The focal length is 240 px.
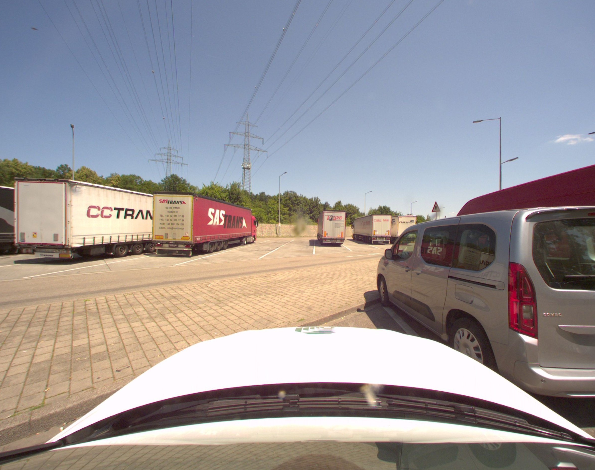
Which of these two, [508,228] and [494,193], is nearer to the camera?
[508,228]

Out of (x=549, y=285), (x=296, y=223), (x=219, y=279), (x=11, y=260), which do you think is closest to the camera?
(x=549, y=285)

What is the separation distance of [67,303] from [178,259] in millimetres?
9946

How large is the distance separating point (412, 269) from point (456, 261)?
666mm

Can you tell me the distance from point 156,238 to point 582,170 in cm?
1794

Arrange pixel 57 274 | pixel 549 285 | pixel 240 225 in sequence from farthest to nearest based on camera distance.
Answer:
pixel 240 225, pixel 57 274, pixel 549 285

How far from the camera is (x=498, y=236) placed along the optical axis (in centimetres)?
214

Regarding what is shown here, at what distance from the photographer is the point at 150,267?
1206 centimetres

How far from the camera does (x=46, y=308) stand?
482 centimetres

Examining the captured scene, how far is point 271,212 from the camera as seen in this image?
5190cm

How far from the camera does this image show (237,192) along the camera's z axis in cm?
4623

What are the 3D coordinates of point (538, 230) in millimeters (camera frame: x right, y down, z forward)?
(2086, -39, 1985)

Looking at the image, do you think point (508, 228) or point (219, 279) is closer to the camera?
point (508, 228)

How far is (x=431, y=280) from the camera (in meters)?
3.08

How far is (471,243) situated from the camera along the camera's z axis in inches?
108

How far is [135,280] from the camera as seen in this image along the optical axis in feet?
28.3

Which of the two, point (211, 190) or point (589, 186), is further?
point (211, 190)

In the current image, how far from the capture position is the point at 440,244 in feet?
9.73

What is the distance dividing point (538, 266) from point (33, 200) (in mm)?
17838

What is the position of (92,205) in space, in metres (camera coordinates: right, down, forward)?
(-10.53, -1.52, 13.19)

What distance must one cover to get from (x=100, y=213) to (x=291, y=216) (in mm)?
43621

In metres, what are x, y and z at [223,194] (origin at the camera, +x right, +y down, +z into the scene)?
(-13.12, -7.17, 44.56)

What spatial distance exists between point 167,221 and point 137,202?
270 cm
